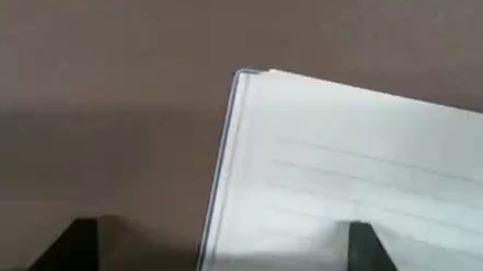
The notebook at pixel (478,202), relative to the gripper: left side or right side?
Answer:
Right, no doubt.
